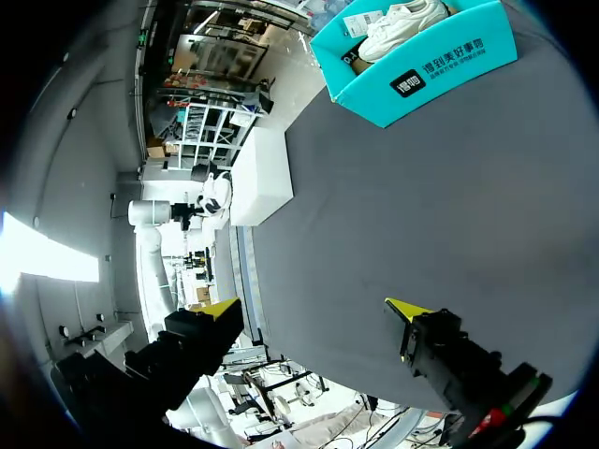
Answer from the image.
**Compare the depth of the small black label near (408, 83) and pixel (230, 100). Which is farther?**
Pixel (230, 100)

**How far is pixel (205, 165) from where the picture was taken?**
412.6 cm

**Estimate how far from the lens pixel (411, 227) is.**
35.2 cm

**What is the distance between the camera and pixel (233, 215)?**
89.1 cm

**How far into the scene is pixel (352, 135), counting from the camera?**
46.5 cm

